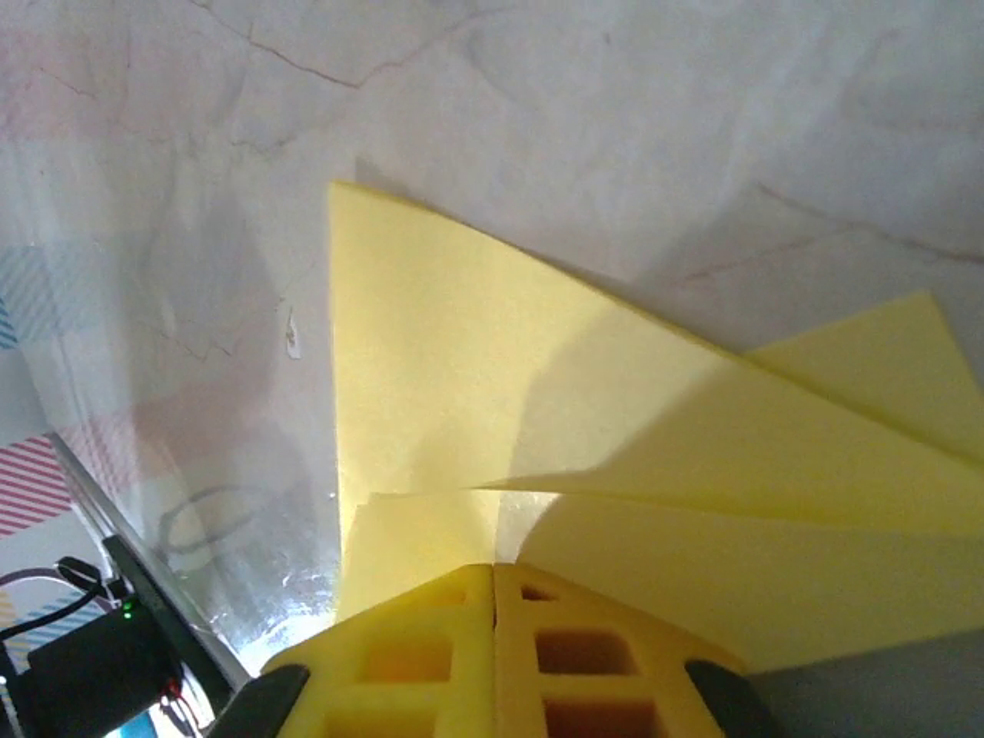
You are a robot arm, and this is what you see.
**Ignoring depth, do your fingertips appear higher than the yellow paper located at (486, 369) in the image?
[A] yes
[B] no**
[B] no

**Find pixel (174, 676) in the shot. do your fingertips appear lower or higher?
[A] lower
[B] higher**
[B] higher

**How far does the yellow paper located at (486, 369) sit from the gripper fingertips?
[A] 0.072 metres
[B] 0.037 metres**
[B] 0.037 metres

